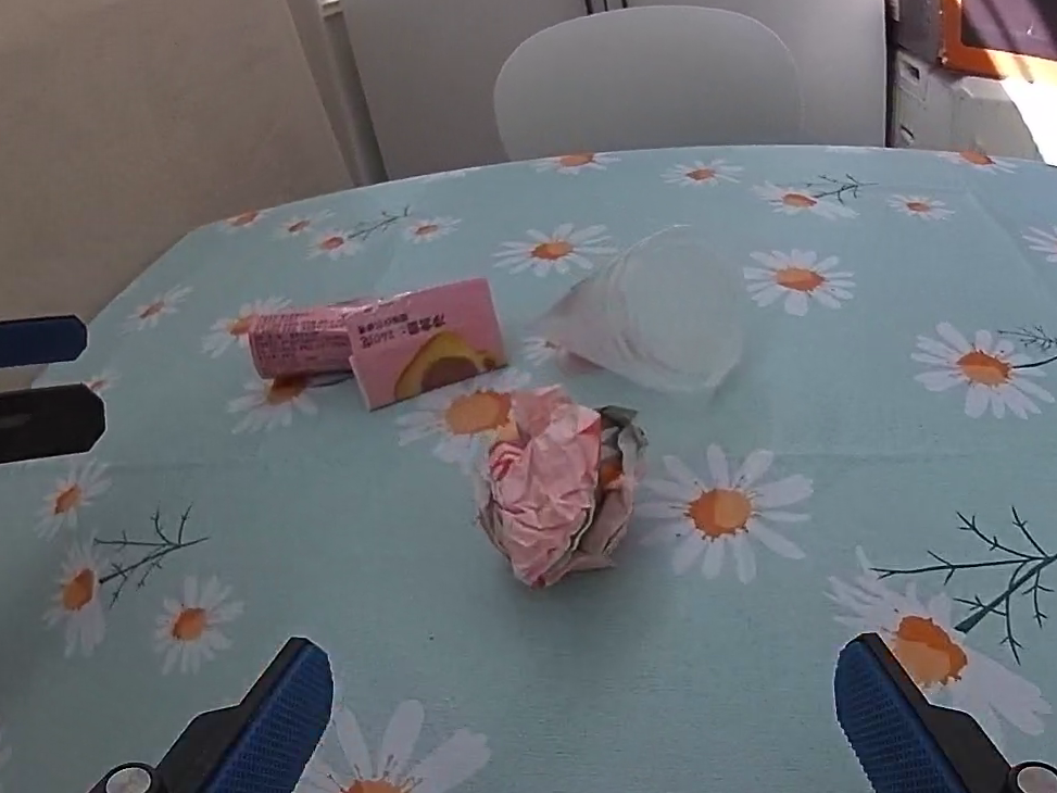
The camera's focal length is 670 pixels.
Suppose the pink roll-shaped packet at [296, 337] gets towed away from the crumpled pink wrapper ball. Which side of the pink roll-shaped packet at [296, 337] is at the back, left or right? right
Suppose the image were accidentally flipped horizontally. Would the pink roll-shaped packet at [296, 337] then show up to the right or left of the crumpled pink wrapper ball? right
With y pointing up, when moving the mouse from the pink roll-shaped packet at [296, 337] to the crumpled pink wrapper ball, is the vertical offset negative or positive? negative
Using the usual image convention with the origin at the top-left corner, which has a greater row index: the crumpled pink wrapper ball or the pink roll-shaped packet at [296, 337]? the crumpled pink wrapper ball
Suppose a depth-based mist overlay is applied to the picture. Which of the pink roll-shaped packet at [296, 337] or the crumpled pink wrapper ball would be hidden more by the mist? the pink roll-shaped packet
